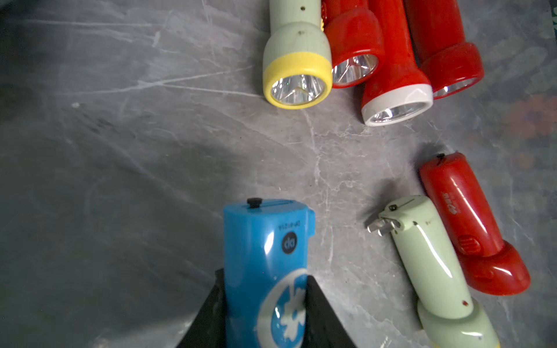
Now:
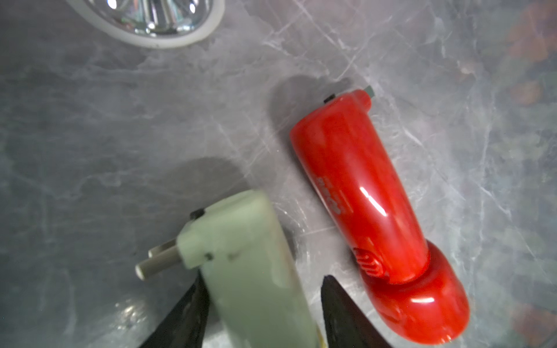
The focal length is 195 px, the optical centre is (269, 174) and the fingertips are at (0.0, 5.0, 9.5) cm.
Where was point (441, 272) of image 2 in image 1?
[511, 253]
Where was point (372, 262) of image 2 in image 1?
[474, 242]
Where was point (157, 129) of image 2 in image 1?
[365, 162]
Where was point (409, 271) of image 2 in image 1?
[493, 250]
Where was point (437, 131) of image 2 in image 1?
[483, 179]
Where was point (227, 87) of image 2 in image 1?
[390, 145]
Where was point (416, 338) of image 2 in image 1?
[500, 290]
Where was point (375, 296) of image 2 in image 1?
[467, 267]
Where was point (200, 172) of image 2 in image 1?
[380, 186]
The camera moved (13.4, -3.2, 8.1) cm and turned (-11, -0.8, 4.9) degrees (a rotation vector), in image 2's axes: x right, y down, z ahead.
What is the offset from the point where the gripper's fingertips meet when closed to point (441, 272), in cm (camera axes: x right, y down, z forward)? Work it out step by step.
Same point in image 1: (511, 253)
Lens distortion: small
Corrected for the turn = (511, 253) rotated by (11, 0.8, -4.9) degrees = (510, 193)
Disparity in y = 193 - 272 = -79 px
Pixels from centre = 193 - 174 = 19 px
Depth = (focal length · move down - pixels from centre · move ahead) / disparity = (195 · (-3.2) - 19 · 8.1) / (-79) = (-624 - 153.9) / (-79) = -777.9 / (-79) = 9.8 cm
Right of the camera ≈ 8.8 cm
Down from the camera ≈ 4.6 cm
Offset = (right, down, depth) - fingertips = (8.8, 4.6, 9.8) - (0.0, 5.0, 9.5) = (8.8, -0.4, 0.3) cm
Would closing now pinch that exact spot? no
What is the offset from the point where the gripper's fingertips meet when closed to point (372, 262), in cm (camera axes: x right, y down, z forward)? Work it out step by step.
Same point in image 1: (474, 242)
Lens distortion: small
Corrected for the turn = (474, 242) rotated by (11, 0.8, -4.9) degrees = (475, 186)
Disparity in x = 475 - 372 = 103 px
Pixels from centre = 475 - 269 = 206 px
Depth = (focal length · move right - pixels from centre · move ahead) / disparity = (195 · 13.4 - 206 · 8.1) / 103 = (2613 - 1668.6) / 103 = 944.4 / 103 = 9.2 cm
Right of the camera ≈ 4.9 cm
Down from the camera ≈ 3.8 cm
Offset = (right, down, depth) - fingertips = (4.9, 3.8, 9.2) - (0.0, 5.0, 9.5) = (4.9, -1.2, -0.3) cm
Would closing now pinch that exact spot? maybe
